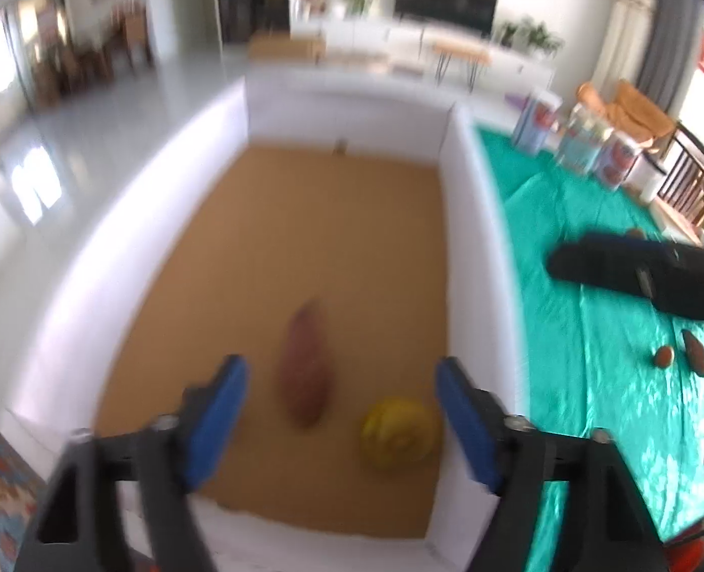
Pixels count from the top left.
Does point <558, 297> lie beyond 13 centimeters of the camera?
yep
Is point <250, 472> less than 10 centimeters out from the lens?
nope
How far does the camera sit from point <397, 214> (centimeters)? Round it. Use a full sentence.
The z-distance from the camera to point <397, 214> is 34 centimeters.
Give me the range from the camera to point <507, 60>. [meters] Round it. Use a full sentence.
The distance between the lens and point <507, 60> is 1.87 meters.
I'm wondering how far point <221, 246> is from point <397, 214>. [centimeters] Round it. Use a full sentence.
distance from point <397, 214> to point <221, 246> is roughly 19 centimeters
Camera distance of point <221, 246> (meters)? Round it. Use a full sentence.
Measured from the camera, point <221, 246> is 0.30 meters away.
